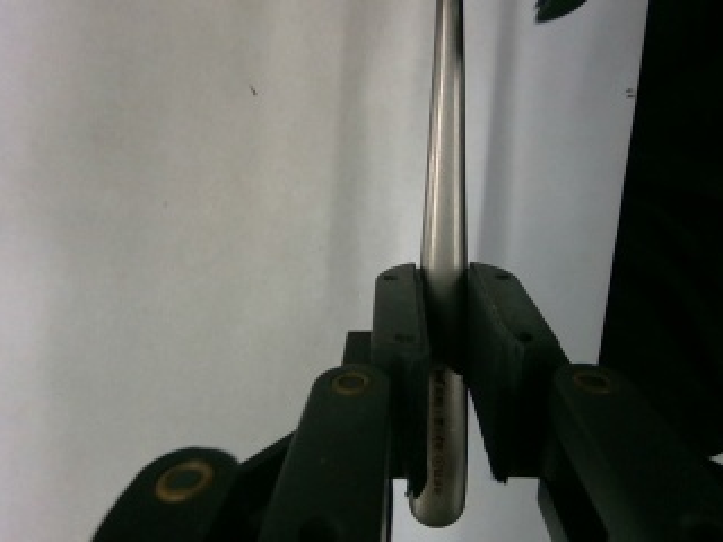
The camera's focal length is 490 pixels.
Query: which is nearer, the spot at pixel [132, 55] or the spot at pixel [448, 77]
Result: Closer: the spot at pixel [448, 77]
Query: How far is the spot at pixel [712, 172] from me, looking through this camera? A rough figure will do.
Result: Somewhere near 18 cm.
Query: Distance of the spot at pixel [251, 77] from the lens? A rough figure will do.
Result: The camera is 16 cm from the spot at pixel [251, 77].
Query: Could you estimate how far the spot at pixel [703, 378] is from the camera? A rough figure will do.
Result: Roughly 18 cm.
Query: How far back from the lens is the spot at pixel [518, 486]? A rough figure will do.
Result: Somewhere near 15 cm.
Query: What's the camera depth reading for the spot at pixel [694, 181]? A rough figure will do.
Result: 18 cm or so.
